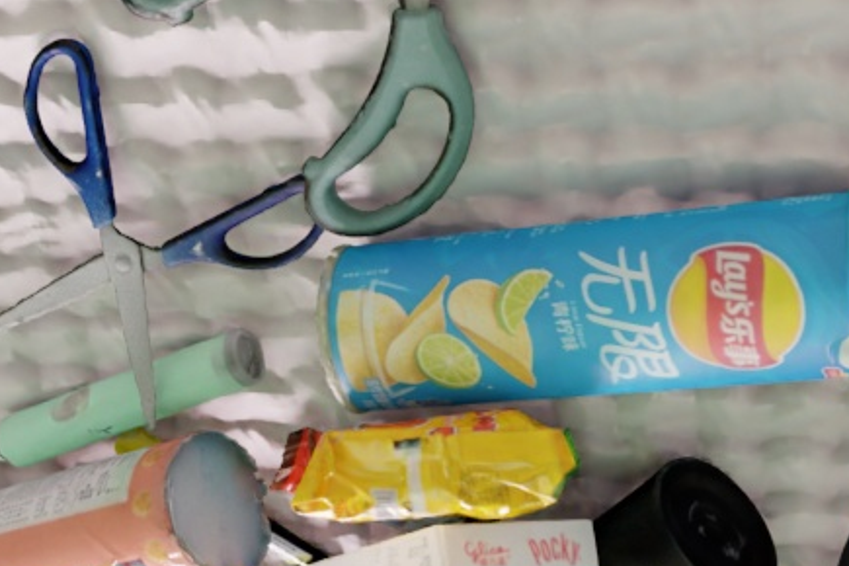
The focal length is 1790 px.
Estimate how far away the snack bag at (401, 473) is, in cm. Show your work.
Edges: (278, 470), (528, 466)
Real size: about 11.2 cm
Apparent size = sqrt((528 - 278)^2 + (470 - 466)^2) = 250 px
Distance = focal length * real size / apparent size = 1790 * 11.2 / 250 = 80.2 cm
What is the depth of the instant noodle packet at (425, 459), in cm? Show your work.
Edges: (279, 470), (577, 462)
Real size: about 12.0 cm
Apparent size = sqrt((577 - 279)^2 + (470 - 462)^2) = 298 px
Distance = focal length * real size / apparent size = 1790 * 12.0 / 298 = 72.1 cm
